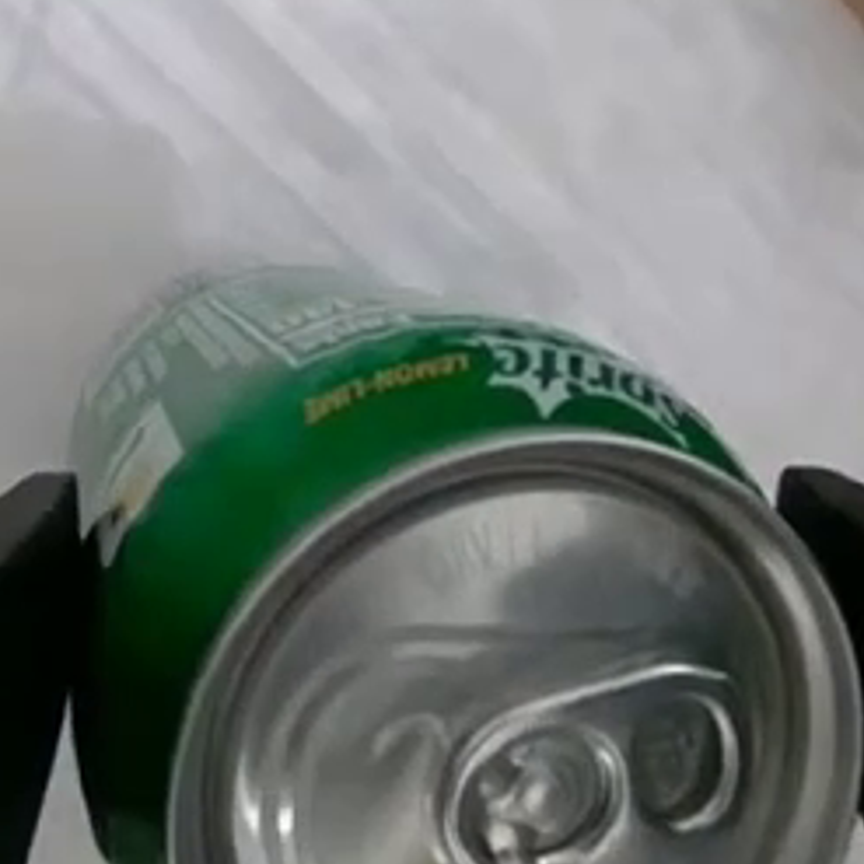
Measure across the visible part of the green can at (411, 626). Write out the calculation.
True size ≈ 5.8 cm
Endpoints: (89, 626), (841, 626)
Apparent size = 841 - 89 = 752 px
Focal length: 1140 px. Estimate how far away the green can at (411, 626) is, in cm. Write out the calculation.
Depth = focal length * true size / apparent size = 1140 * 5.8 / 752 = 8.8 cm
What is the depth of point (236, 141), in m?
0.196
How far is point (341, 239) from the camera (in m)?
0.201
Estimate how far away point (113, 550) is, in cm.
9.4
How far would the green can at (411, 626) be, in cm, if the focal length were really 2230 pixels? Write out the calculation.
Depth = focal length * true size / apparent size = 2230 * 5.8 / 752 = 17.2 cm
